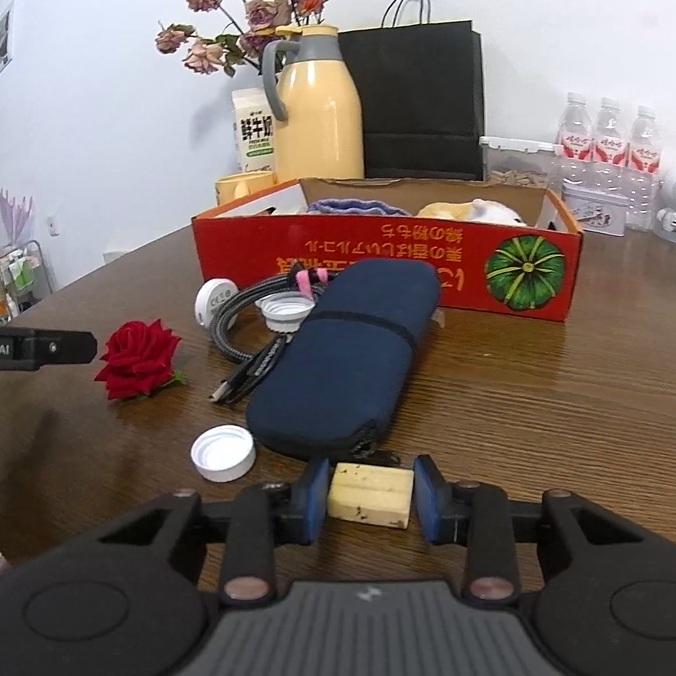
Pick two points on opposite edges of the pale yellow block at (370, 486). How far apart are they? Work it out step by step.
Real size: about 2.1 cm
Opposite edges: (366, 524), (373, 465)
Size in pixels = sqrt((373 - 366)^2 + (524 - 465)^2) = 59 px
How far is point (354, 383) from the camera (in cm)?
18.7
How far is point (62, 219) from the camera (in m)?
1.224
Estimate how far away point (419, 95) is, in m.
0.567
